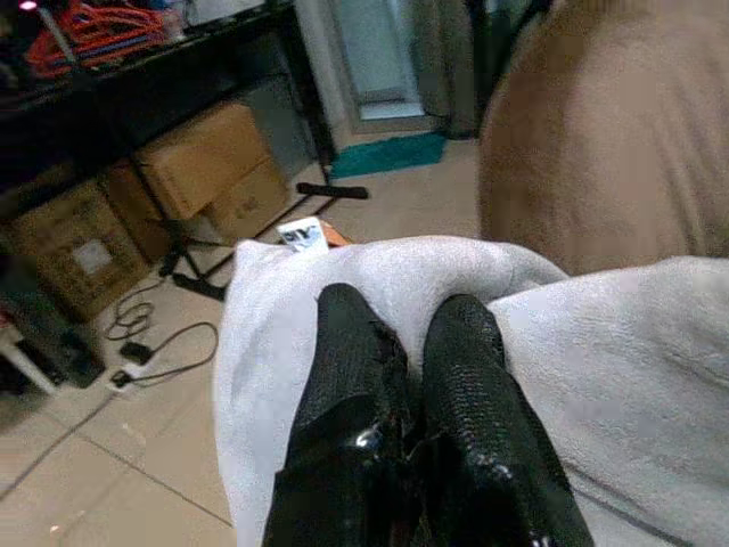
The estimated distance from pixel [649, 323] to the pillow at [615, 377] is 0.011 metres.
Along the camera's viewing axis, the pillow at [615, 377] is 0.075 metres out.
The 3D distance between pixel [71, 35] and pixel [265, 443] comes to 1.276 metres.
